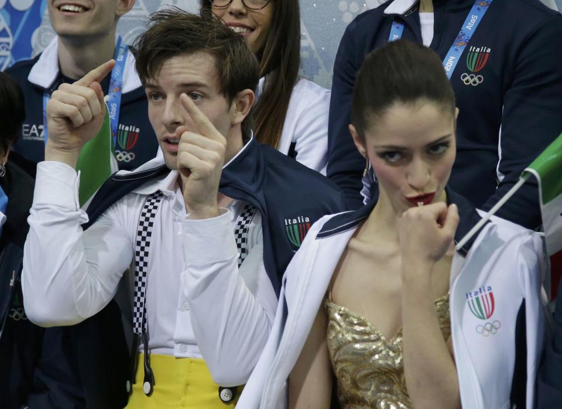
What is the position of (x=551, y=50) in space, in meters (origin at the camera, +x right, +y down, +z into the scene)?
(0.80, -0.46, 5.09)

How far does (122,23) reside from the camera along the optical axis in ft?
25.3

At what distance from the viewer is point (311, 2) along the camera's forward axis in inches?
278

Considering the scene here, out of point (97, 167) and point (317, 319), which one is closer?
point (317, 319)

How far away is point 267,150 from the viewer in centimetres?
519

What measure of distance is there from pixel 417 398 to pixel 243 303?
73cm

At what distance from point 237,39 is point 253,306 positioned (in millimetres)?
1052

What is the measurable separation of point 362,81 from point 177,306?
1.07m

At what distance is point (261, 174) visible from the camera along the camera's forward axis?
4.86 meters

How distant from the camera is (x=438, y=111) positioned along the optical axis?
12.3 feet

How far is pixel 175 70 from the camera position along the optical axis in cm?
480

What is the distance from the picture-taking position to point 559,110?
5047mm

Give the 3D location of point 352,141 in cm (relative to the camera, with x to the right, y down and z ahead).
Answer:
(24, -21, 568)

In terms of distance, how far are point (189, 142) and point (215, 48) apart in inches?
29.7

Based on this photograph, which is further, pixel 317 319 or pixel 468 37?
pixel 468 37

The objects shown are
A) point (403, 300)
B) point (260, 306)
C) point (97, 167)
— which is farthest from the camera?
point (97, 167)

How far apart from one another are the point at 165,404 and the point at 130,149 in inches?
84.8

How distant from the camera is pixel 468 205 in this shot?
13.0ft

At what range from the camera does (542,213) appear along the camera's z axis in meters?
3.93

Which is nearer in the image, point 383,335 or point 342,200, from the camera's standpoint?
point 383,335

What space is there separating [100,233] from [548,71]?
1.40 m

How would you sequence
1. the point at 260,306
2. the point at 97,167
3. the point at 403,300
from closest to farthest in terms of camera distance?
the point at 403,300
the point at 260,306
the point at 97,167

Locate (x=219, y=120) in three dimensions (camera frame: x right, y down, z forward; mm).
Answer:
(-174, -239, 4875)
